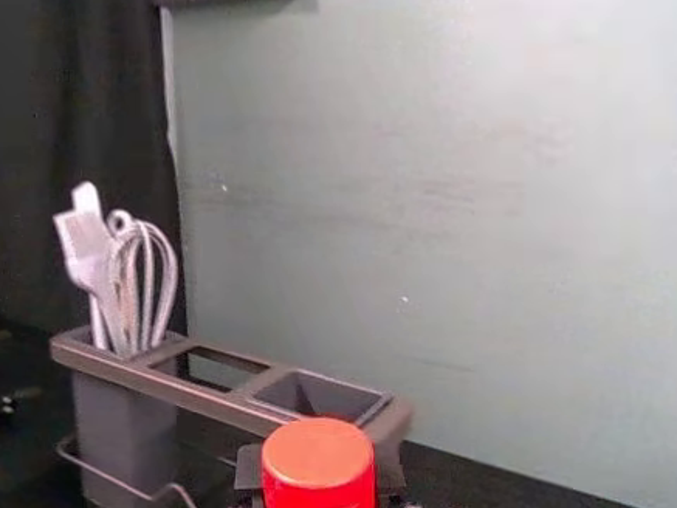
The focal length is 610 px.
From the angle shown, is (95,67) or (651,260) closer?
(651,260)

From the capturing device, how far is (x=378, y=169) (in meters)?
0.88

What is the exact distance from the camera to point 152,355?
0.37 m

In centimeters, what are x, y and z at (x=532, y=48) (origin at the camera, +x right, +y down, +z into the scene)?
(23.0, -24.6, 75.0)

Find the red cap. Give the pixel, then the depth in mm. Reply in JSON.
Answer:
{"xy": [316, 476], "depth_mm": 123}

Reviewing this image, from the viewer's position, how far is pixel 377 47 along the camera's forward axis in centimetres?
83.1

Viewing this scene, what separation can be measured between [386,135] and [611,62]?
0.28 m

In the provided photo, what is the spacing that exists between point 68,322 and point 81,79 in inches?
15.48

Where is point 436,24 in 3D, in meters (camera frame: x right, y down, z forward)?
(0.123, -0.295, 0.790)

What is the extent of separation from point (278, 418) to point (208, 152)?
0.77 m

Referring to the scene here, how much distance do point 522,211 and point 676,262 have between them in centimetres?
17.8

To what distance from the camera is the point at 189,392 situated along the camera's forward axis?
327 millimetres

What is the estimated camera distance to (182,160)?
1.03 m

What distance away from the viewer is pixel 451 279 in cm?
86.9

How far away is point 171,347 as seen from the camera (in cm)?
38.3

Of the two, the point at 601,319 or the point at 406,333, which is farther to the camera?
the point at 406,333

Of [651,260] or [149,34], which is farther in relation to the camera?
[149,34]

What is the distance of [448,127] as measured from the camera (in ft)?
2.69
